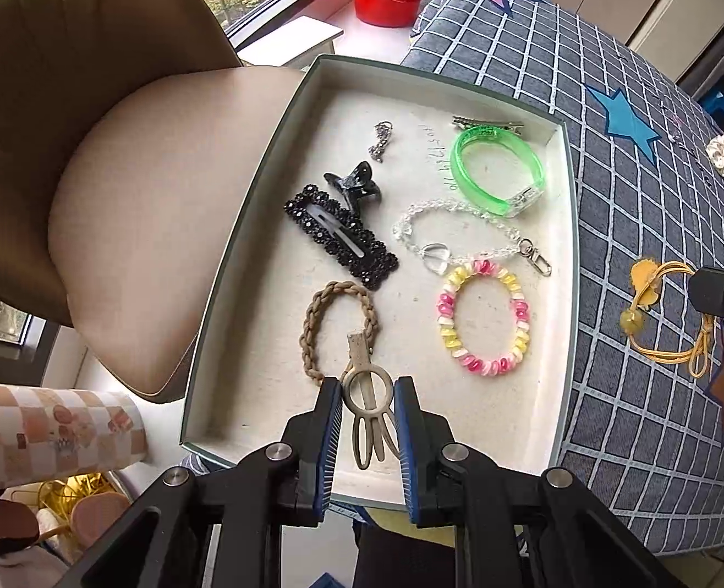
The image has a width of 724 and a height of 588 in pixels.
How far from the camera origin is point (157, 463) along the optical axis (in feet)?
2.23

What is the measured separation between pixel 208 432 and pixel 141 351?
202 mm

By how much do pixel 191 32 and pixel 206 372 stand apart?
0.51 meters

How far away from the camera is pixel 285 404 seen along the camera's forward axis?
192 millimetres

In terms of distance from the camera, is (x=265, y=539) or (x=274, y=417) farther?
(x=274, y=417)

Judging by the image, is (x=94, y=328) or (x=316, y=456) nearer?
(x=316, y=456)

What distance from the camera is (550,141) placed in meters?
0.24

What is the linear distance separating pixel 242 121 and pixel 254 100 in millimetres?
43

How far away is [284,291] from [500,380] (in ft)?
0.48

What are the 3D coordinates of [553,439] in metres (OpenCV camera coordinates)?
(0.113, 0.085, 0.164)

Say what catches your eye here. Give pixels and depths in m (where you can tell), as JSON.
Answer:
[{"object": "braided band", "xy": [335, 329]}, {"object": "chair", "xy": [90, 144]}, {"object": "tray", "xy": [566, 232], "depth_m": 0.206}]

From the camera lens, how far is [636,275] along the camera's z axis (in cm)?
22.2

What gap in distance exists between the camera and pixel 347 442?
18.9 centimetres

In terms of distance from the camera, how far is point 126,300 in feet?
1.07

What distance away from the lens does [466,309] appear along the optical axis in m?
0.21

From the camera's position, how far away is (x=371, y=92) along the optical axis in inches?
9.89

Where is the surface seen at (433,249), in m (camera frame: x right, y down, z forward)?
(0.047, -0.029, 0.217)

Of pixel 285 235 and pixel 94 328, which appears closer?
pixel 285 235
